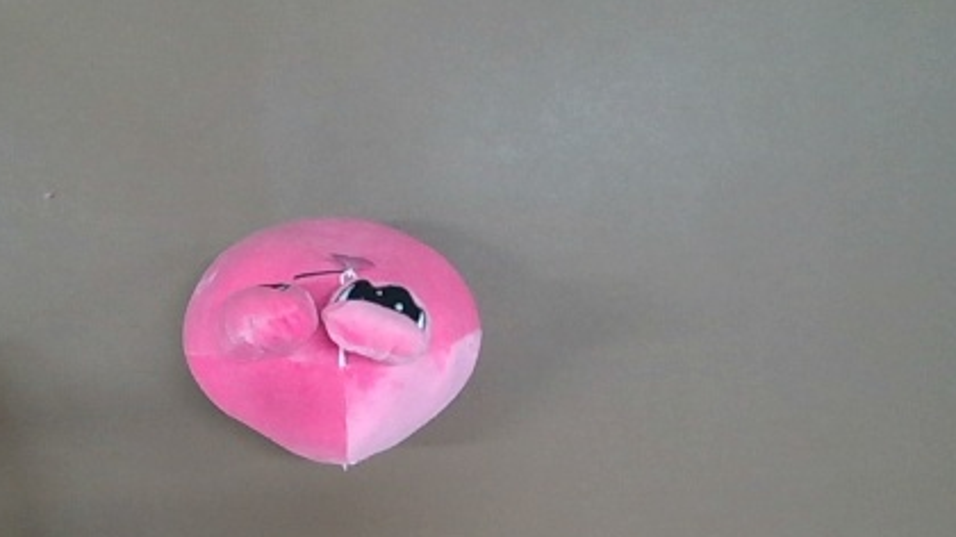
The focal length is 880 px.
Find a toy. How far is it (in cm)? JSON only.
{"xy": [331, 331], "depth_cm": 46.7}
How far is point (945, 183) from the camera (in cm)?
61.2
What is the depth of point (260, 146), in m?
0.617
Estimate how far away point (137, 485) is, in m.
0.662
